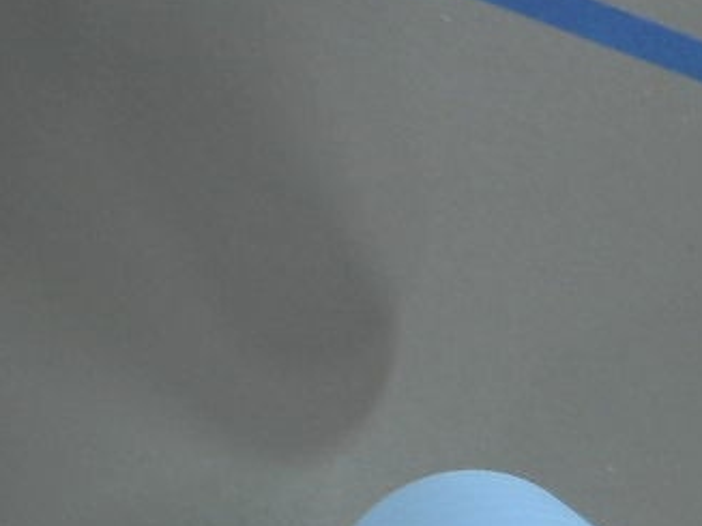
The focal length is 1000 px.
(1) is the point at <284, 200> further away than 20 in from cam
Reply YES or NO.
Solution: NO
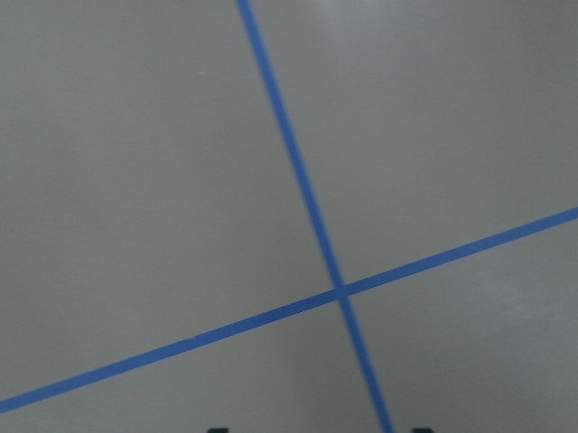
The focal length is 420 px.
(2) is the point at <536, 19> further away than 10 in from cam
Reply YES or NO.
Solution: YES
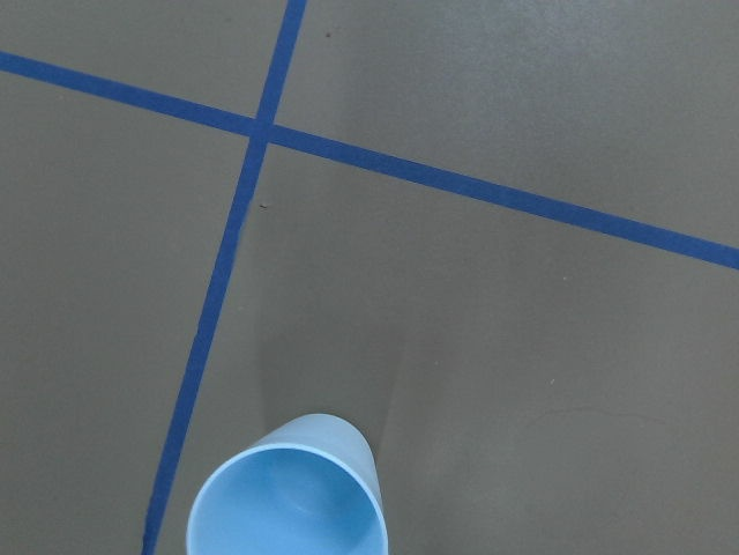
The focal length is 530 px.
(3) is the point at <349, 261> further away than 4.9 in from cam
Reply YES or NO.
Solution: YES
